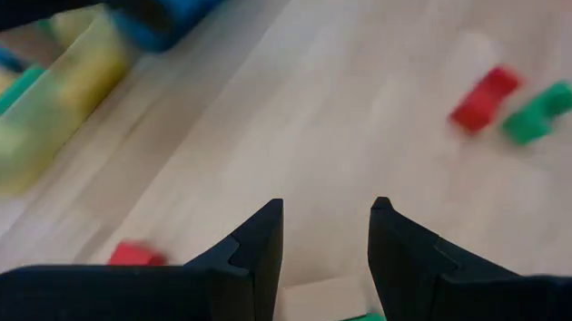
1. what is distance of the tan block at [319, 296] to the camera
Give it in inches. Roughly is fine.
8 inches.
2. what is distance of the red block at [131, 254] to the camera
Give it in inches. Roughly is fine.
9 inches.
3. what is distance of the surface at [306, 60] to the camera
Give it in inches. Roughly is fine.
12 inches.
